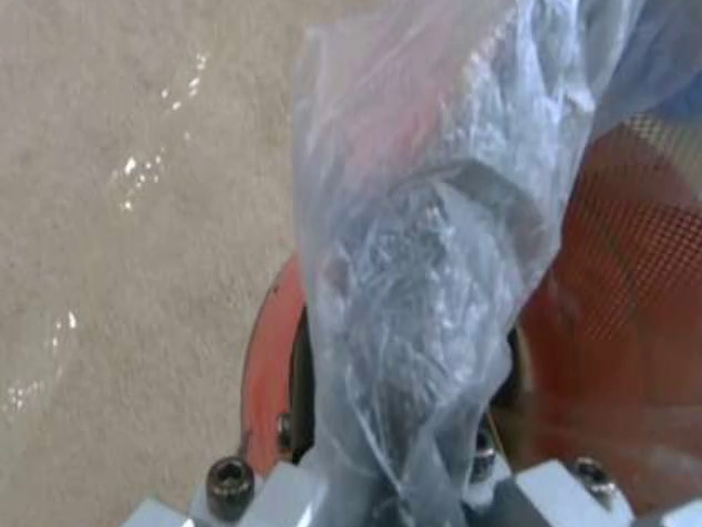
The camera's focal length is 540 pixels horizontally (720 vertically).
1. What's the distance to the surface at x=223, y=431 from the camera position?
~44.5 centimetres
2. Which of the surface at x=140, y=156 or the surface at x=59, y=310 is the shorter distance from the camera?
The surface at x=59, y=310
3. please estimate depth for the surface at x=178, y=316
~46.6 centimetres
4. Now find how far the surface at x=59, y=310 is from the surface at x=223, y=431.
~15.4 centimetres
5. How far is the surface at x=47, y=302 from where the picture was taken?
~42.8 centimetres
6. Can you tell how far the surface at x=32, y=331 is from the camera?
~41.5 centimetres
7. Depth estimate for the surface at x=179, y=329, please.
~46.2 centimetres
